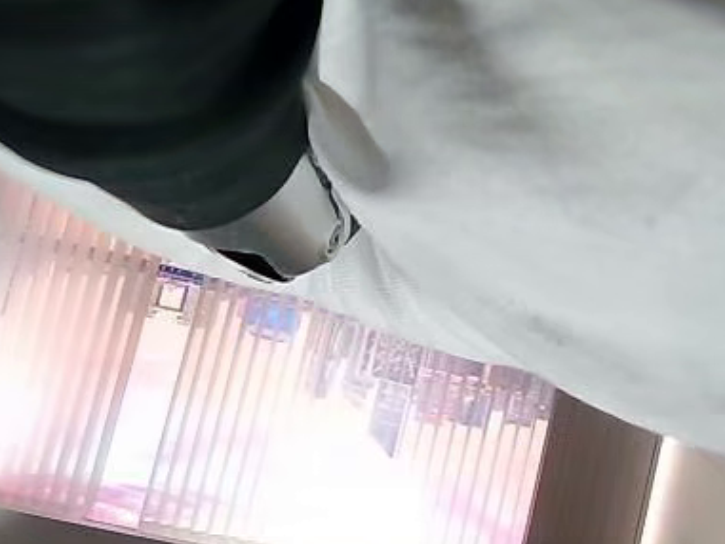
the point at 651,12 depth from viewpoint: 0.084 m.
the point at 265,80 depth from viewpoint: 0.102 m.
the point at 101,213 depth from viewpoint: 0.201 m.
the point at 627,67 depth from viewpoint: 0.089 m.
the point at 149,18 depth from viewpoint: 0.080 m.
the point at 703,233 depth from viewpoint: 0.101 m.
